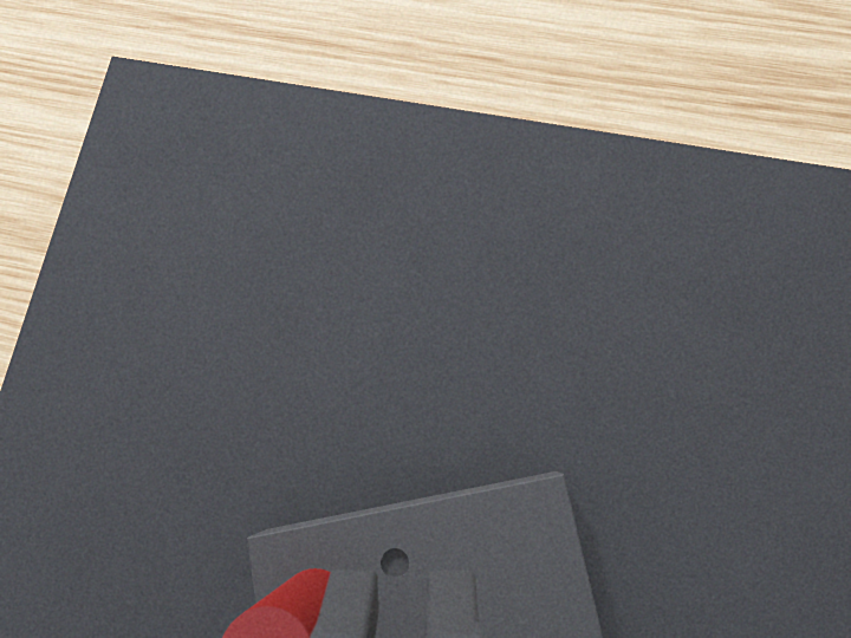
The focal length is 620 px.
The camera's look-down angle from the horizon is 78 degrees.
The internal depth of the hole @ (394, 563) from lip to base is 0.003 m.
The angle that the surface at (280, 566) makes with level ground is 0 degrees.
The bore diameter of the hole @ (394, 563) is 0.010 m.
